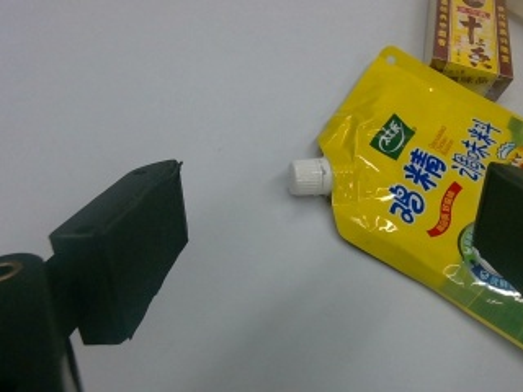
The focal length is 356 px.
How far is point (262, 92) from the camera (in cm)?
24.4
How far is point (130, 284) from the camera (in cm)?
7.2
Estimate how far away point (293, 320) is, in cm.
17.0
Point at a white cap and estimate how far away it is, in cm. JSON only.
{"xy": [311, 177], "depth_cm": 19.1}
